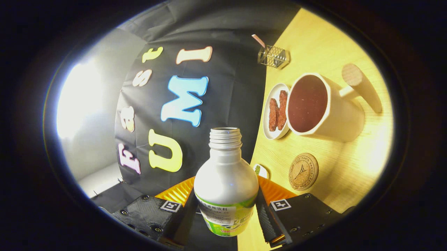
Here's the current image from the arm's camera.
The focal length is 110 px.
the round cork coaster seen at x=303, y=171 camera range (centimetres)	18
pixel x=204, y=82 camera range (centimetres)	61
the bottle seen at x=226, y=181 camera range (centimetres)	9
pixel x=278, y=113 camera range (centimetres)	36
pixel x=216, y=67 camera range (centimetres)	59
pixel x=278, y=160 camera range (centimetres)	30
